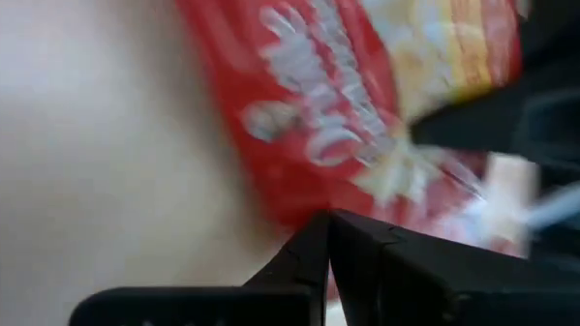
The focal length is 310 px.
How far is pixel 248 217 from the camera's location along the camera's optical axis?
0.118 metres

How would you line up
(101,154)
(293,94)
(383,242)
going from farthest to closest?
(293,94) → (101,154) → (383,242)

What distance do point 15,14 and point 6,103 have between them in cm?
2.1

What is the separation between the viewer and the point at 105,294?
0.038m

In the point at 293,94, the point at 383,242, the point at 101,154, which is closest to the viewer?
the point at 383,242

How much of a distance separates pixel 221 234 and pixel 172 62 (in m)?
0.059

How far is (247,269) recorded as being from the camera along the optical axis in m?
0.116

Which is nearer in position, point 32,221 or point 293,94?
point 32,221

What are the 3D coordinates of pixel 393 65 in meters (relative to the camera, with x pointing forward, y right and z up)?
(0.120, 0.040, 0.038)

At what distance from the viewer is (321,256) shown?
7.2cm

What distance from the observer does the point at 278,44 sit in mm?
102

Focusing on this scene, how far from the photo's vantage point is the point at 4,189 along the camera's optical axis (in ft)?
0.237

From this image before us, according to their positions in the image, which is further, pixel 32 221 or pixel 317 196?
pixel 317 196

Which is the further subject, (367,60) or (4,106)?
(367,60)

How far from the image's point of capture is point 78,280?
0.081 m

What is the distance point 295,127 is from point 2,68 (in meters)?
0.077

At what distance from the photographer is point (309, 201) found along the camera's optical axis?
114 mm

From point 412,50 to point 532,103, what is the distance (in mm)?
46

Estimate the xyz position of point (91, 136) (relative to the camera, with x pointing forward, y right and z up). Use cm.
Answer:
(8.4, -5.3, 0.7)

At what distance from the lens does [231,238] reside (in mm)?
113

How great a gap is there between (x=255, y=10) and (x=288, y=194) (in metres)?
0.061

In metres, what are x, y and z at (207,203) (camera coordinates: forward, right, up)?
(0.107, -0.028, -0.014)

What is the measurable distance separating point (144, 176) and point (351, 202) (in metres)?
0.074
